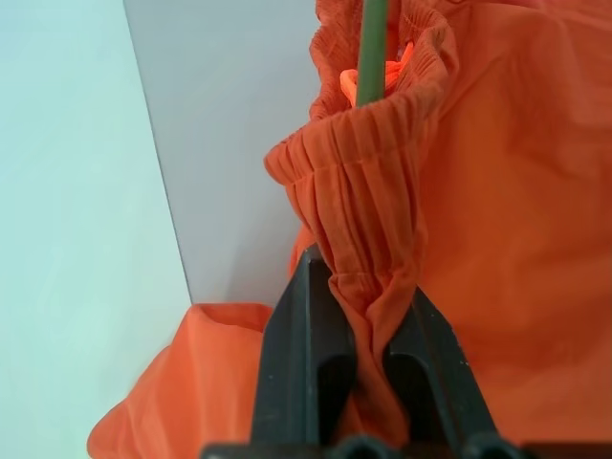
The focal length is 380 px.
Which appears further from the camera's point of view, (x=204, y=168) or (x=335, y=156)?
(x=204, y=168)

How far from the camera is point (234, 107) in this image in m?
0.280

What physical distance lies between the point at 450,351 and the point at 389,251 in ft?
0.062

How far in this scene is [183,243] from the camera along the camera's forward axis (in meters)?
0.291

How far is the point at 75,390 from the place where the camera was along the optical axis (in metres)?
0.324

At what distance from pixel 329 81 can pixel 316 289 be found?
0.193 feet

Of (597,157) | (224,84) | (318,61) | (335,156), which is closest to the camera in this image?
(335,156)

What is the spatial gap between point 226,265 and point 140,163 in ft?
0.392

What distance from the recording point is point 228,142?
0.280 m

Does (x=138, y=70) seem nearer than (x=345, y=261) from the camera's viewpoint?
No

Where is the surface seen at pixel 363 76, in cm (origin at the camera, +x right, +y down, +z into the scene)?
(1.2, -3.1, 7.6)

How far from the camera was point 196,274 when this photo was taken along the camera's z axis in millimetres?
284

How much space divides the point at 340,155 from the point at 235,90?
246mm

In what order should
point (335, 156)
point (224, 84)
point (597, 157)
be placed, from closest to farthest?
point (335, 156), point (597, 157), point (224, 84)

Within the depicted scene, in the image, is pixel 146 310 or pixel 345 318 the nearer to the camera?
pixel 345 318

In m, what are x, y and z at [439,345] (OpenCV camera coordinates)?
(0.022, 0.019, 0.062)

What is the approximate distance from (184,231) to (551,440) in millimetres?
256

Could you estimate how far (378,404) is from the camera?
0.063 metres

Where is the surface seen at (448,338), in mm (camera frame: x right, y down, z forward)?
(24, 18, 63)

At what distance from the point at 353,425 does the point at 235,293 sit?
215 millimetres

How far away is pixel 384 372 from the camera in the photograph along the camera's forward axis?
0.063 meters

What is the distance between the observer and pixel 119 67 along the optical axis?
0.327m

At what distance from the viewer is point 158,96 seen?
0.308 m
